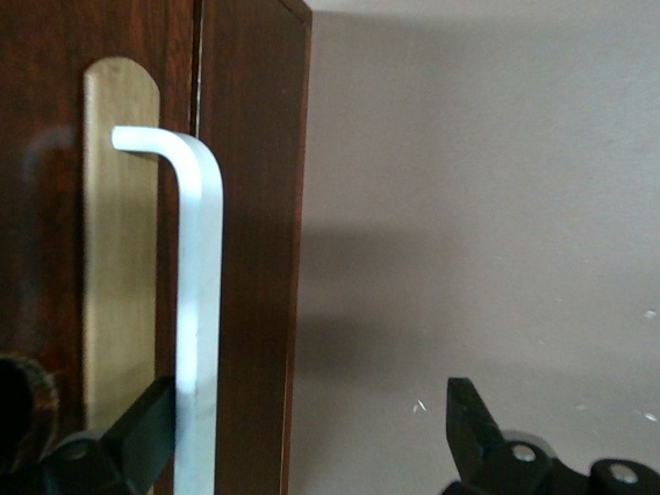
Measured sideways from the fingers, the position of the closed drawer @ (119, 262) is 5.9 centimeters to the left.
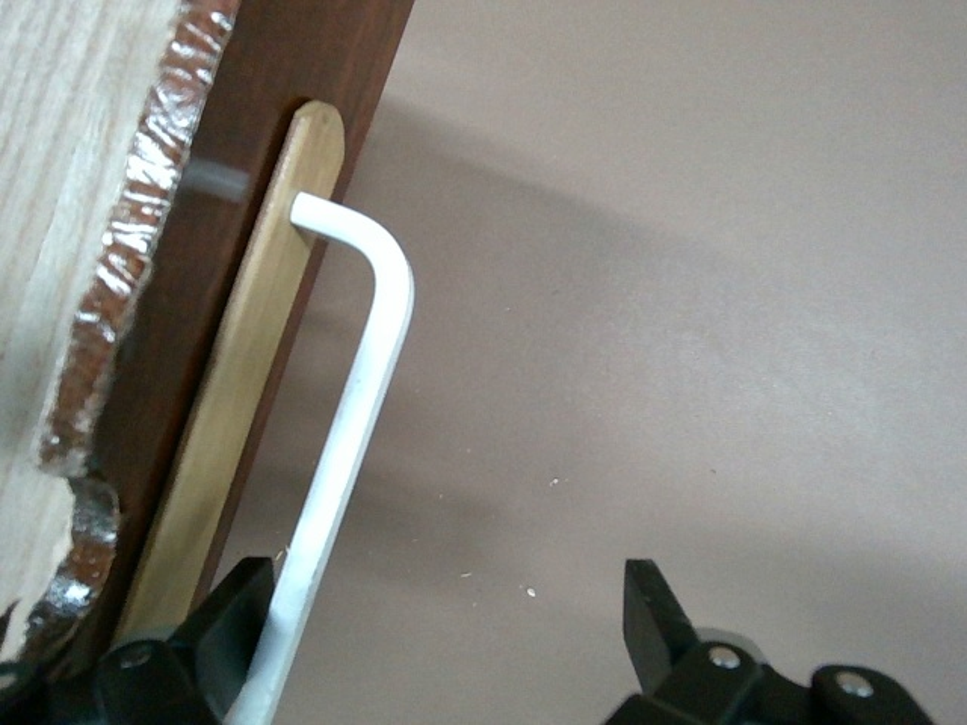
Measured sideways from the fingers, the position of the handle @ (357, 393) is 1.8 centimeters to the left.
